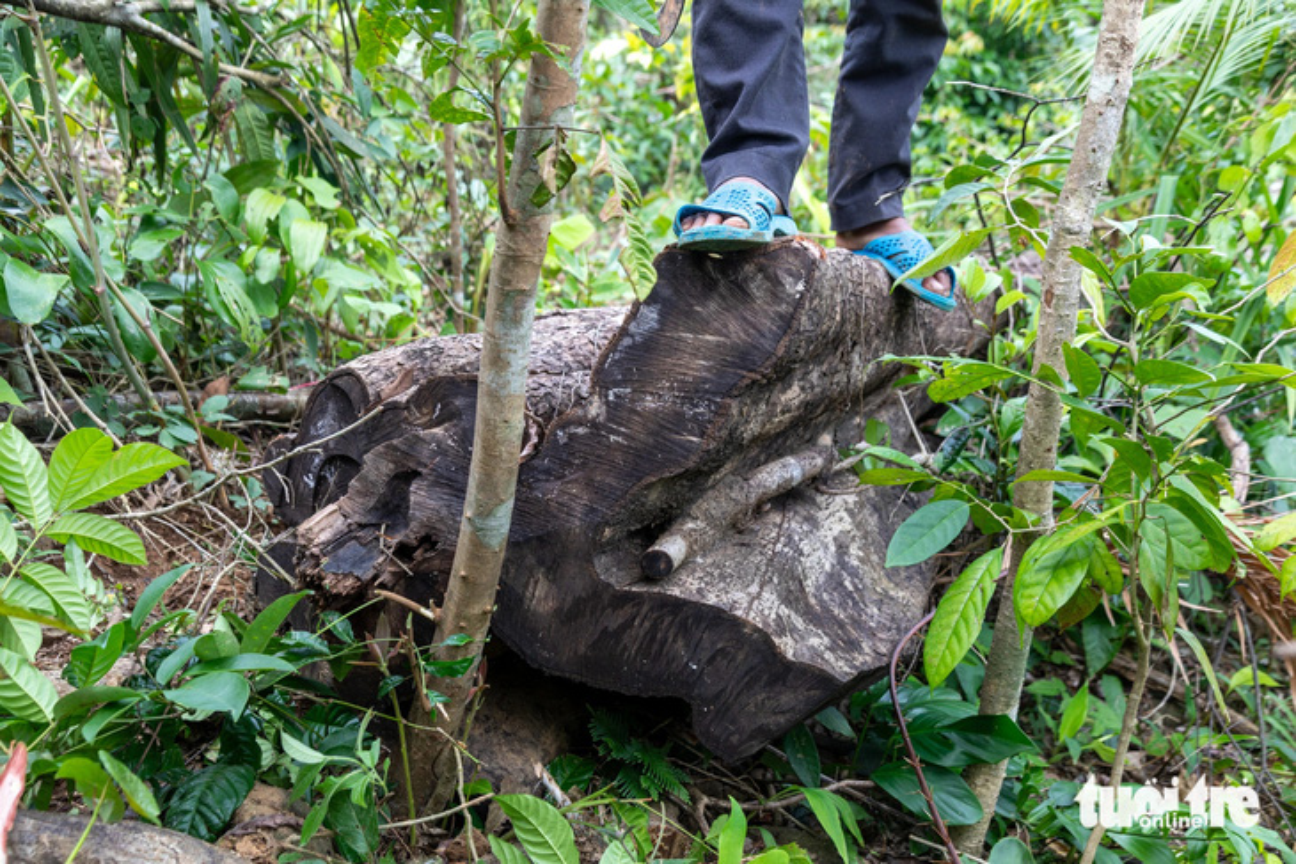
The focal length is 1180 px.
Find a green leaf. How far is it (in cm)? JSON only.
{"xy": [961, 616], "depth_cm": 178.9}
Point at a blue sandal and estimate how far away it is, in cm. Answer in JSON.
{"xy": [741, 208], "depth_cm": 195.2}
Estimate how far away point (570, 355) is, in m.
2.211
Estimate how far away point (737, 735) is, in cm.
190.7
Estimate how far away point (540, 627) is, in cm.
190.2
